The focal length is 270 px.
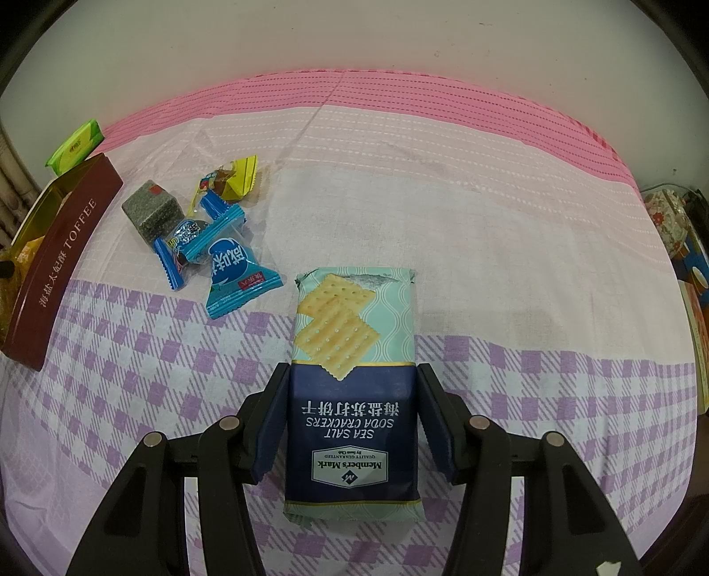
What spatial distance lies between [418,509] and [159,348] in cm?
15.3

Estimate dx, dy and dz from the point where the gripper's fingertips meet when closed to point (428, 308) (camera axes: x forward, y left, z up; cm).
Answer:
(0.7, -3.8, 3.2)

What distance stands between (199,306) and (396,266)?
113mm

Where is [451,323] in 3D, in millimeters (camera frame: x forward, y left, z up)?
(132, -50, -12)

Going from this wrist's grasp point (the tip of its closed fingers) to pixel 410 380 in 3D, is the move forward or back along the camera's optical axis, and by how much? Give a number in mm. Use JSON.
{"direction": "back", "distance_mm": 24}

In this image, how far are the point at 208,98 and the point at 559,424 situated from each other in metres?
0.532

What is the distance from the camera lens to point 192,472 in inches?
2.44

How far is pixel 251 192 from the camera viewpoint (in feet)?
0.582

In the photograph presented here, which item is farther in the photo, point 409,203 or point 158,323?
point 409,203

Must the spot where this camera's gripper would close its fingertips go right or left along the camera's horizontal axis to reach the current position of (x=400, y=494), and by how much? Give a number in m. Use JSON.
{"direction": "right", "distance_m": 0.018}

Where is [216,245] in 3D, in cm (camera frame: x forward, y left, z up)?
(12.6, 6.9, 2.8)

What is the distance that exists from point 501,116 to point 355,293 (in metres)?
0.315

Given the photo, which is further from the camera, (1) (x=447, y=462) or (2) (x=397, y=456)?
(2) (x=397, y=456)

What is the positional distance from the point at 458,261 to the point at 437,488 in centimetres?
12.1

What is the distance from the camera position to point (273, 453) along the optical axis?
0.261ft

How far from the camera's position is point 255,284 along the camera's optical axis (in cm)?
13.7

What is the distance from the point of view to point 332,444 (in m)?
0.094

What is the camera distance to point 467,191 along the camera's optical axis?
0.584ft

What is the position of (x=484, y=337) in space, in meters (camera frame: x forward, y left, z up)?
(0.128, -0.068, -0.019)

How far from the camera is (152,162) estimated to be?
0.218m

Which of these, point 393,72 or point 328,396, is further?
point 393,72

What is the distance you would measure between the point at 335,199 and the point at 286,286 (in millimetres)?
70

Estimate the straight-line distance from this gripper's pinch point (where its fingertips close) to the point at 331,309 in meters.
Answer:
0.035

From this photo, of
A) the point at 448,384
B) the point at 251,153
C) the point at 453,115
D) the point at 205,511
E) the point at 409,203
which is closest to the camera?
the point at 205,511

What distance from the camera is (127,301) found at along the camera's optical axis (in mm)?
140

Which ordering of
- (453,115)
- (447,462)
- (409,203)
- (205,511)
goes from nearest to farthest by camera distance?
(205,511)
(447,462)
(409,203)
(453,115)

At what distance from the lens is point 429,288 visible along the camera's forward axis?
0.142m
